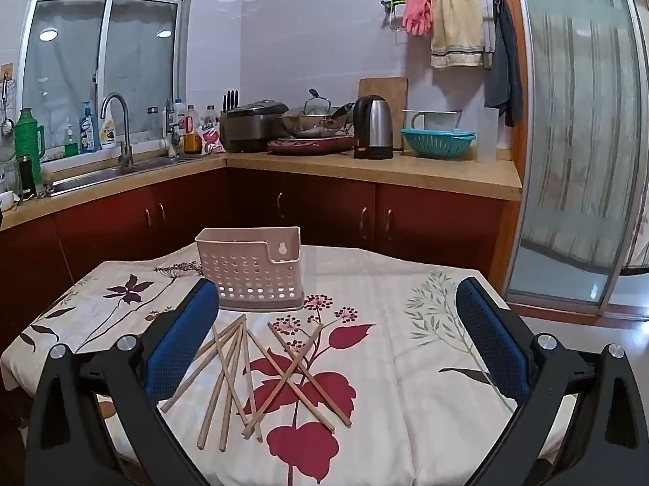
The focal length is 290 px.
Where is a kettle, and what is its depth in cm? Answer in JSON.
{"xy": [373, 117], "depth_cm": 97.6}
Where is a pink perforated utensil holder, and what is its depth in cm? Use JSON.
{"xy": [253, 267], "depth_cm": 47.0}
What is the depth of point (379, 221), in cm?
87.6
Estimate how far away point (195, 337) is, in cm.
8.7
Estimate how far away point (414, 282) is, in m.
0.591
